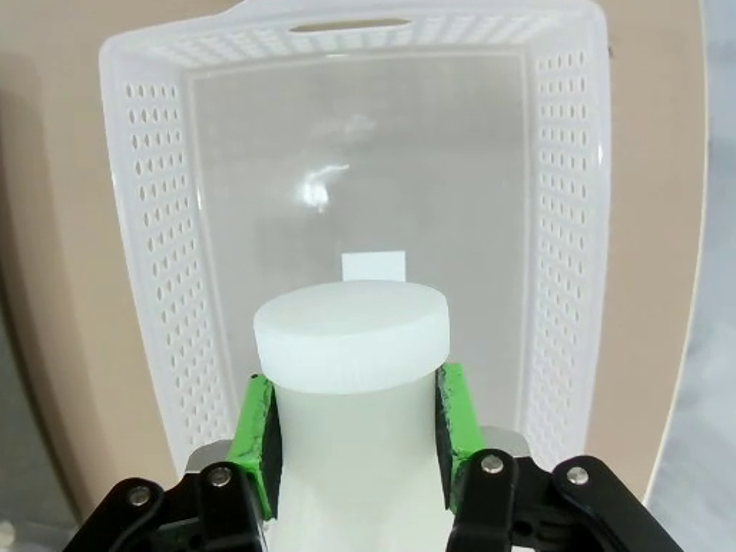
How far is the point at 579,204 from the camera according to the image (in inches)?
8.83

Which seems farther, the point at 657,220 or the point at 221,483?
the point at 657,220

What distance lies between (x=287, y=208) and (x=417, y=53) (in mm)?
110

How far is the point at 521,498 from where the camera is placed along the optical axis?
97 millimetres

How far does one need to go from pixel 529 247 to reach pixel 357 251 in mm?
98

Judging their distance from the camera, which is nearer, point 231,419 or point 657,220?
point 657,220

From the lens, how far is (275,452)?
126 millimetres

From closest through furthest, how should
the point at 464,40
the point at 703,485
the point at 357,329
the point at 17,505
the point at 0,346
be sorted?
1. the point at 357,329
2. the point at 464,40
3. the point at 0,346
4. the point at 17,505
5. the point at 703,485

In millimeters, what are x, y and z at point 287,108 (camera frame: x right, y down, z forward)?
(-43, -90, 266)

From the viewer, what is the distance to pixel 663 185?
279mm

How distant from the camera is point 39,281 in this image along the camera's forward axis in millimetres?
294

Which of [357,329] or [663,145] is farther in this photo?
[663,145]

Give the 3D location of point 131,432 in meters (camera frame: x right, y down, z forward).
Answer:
(-0.165, 0.109, 0.325)

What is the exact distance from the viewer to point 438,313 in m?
0.134

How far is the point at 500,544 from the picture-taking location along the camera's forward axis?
0.259 ft

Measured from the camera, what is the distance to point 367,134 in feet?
0.887

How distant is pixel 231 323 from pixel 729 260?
39.71 inches

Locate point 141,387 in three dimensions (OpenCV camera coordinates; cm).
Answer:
(-14.9, 7.3, 31.5)

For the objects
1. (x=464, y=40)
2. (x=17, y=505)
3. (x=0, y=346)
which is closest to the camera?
(x=464, y=40)

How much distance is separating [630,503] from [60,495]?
1.359 feet

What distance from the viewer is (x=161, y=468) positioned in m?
0.334

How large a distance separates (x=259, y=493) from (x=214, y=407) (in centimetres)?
20.2

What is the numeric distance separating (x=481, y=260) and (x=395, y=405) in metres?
0.179
